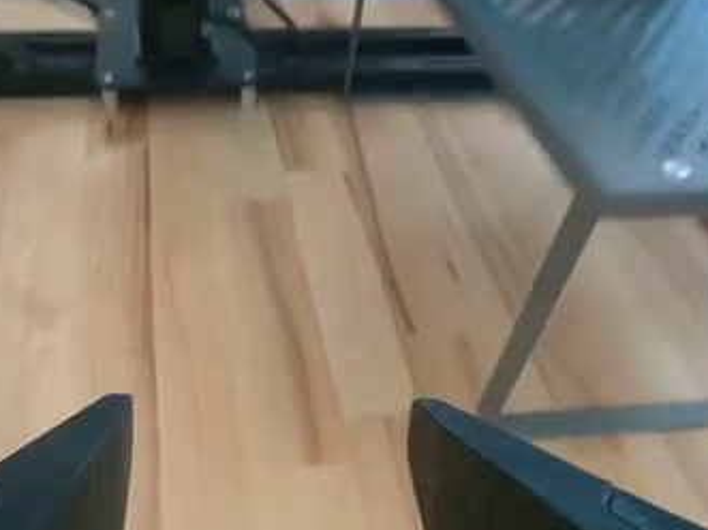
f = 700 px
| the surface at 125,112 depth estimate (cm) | 51.3 |
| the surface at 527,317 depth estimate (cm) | 30.9 |
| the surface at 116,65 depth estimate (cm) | 51.2 |
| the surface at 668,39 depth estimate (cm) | 34.8 |
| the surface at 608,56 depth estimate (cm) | 32.8 |
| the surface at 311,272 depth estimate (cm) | 42.1 |
